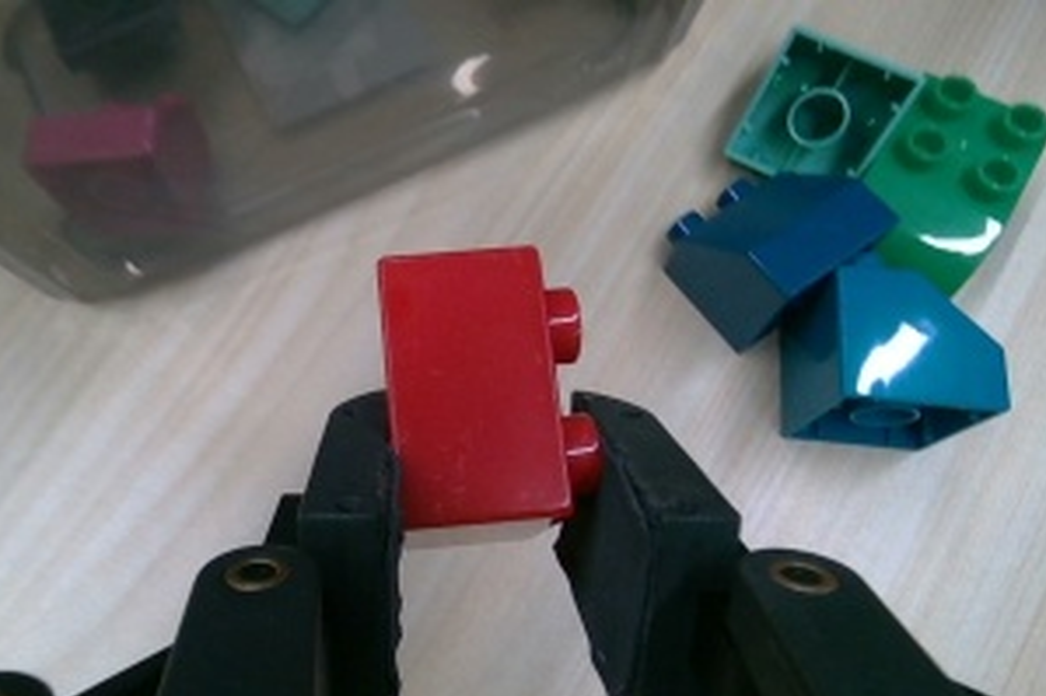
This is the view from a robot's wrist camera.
true length of the glossy red plastic building brick at (481, 330): 3.3 cm.
width of the glossy red plastic building brick at (481, 330): 2.0 cm.
